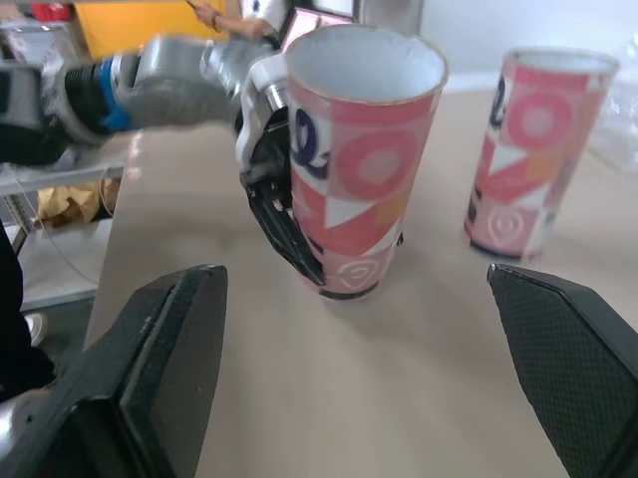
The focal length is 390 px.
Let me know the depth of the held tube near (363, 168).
Around 17.9 cm.

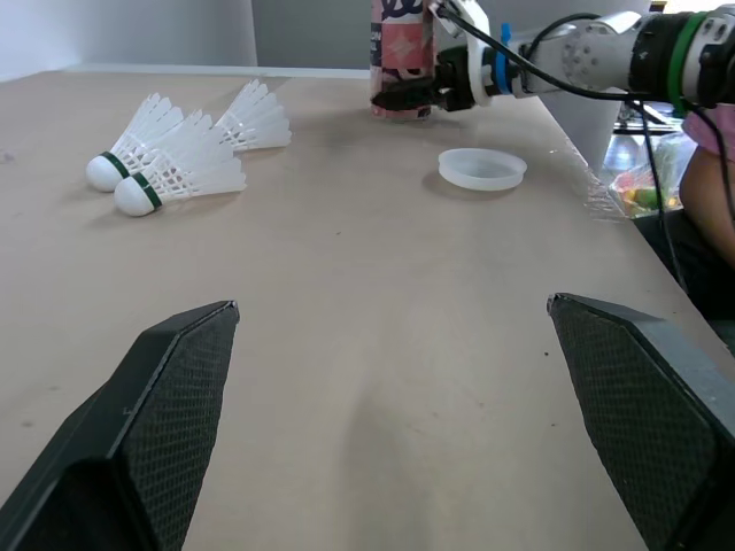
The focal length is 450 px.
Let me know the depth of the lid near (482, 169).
Around 37.2 cm.

